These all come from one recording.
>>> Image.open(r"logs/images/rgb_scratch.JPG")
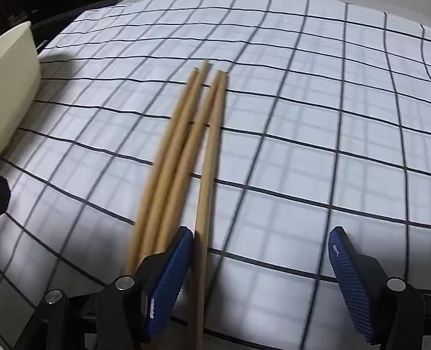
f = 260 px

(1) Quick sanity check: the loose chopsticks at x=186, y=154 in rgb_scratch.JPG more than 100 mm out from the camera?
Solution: yes
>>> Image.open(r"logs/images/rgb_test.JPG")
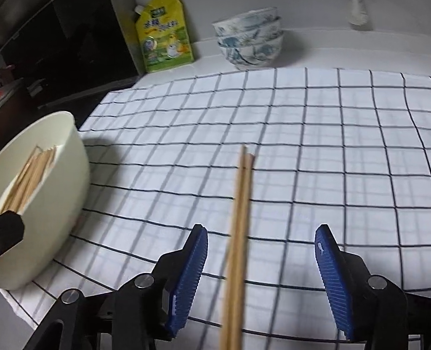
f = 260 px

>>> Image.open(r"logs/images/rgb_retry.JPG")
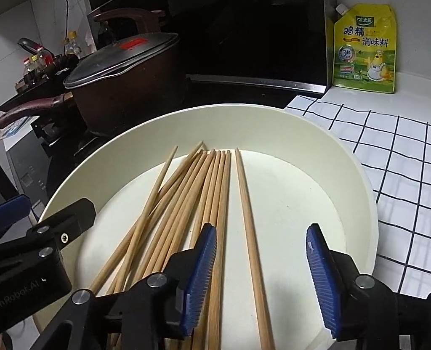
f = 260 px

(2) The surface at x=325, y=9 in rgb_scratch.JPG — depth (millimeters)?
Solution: 235 mm
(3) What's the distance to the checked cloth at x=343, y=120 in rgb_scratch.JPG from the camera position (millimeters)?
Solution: 158 mm
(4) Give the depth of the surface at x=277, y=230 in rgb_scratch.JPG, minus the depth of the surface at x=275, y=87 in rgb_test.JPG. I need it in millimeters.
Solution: -230 mm
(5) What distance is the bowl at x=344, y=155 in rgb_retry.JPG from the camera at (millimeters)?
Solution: 184 mm
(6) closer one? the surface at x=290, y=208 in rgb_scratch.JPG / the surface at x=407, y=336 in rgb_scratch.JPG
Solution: the surface at x=407, y=336 in rgb_scratch.JPG
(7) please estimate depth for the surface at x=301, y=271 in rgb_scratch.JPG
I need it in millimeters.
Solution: 111 mm
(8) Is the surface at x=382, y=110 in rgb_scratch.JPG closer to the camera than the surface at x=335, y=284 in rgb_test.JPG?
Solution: no
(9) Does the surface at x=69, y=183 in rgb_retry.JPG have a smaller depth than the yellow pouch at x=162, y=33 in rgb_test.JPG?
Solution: yes
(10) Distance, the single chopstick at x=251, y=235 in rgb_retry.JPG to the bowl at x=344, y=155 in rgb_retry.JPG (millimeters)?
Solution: 100 mm
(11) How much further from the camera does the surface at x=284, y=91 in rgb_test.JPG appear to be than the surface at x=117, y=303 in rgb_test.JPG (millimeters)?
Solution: 276 mm
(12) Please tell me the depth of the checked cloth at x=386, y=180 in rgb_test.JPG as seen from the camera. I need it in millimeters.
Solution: 204 mm
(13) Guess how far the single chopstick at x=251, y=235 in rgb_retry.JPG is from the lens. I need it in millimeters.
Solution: 211 mm
